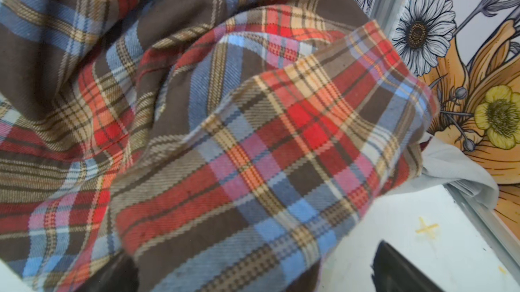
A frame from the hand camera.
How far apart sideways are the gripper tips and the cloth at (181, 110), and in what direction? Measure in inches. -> Left by 1.1 inches
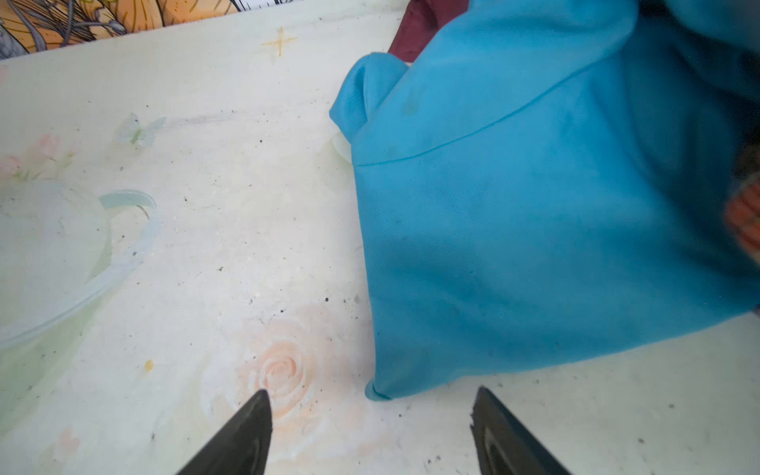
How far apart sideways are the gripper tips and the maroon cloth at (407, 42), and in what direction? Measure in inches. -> Right by 1.3 inches
